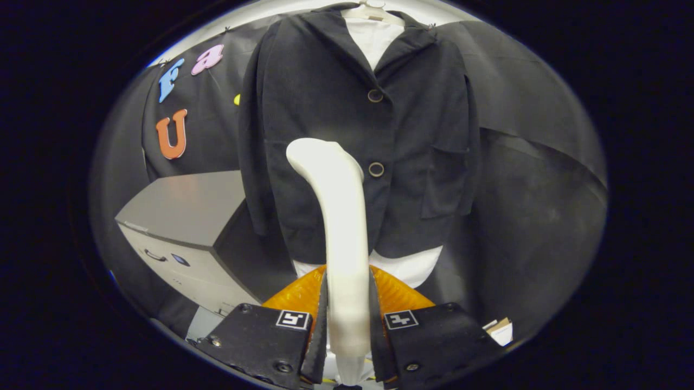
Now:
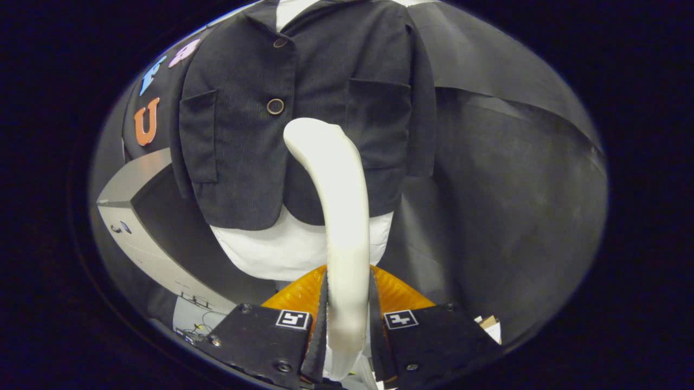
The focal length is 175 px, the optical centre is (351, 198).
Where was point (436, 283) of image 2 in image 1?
[458, 295]
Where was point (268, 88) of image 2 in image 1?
[369, 151]
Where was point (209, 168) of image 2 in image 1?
[309, 218]
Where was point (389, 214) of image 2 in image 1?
[440, 247]
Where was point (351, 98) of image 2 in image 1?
[431, 163]
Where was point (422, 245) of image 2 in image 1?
[449, 262]
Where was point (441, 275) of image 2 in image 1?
[464, 288]
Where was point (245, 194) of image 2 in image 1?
hidden
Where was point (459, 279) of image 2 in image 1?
[479, 290]
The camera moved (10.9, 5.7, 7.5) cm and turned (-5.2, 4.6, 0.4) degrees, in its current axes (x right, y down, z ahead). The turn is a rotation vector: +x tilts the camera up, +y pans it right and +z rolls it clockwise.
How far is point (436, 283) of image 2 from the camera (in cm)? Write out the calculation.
Match in image 1: (458, 295)
Lens distortion: too large to triangulate
Depth by eye ≈ 60.6 cm
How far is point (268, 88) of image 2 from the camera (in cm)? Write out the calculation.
Match in image 1: (369, 151)
Lens distortion: too large to triangulate
Depth by eye ≈ 15.2 cm
